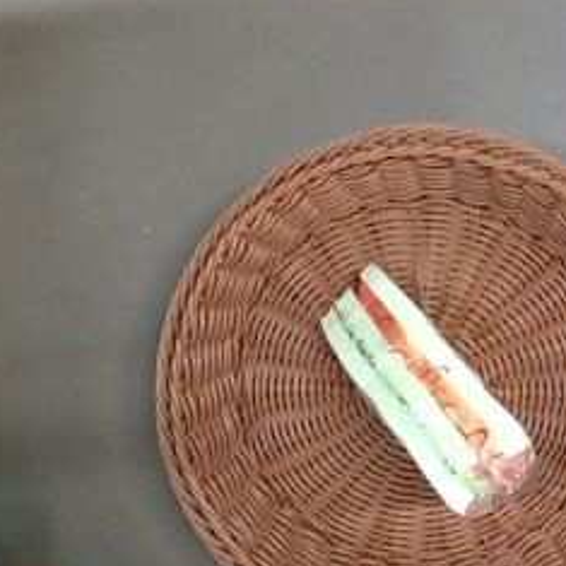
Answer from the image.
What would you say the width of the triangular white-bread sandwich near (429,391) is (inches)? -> 2.0
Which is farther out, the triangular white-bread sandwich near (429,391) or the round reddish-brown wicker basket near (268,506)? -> round reddish-brown wicker basket
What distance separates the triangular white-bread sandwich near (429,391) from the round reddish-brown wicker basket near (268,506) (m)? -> 0.143
